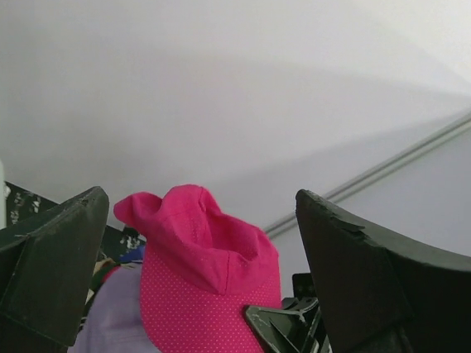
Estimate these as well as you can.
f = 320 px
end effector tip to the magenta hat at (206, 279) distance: 21cm.
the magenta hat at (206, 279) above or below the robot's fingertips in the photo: Below.
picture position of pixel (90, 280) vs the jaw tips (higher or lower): Lower.
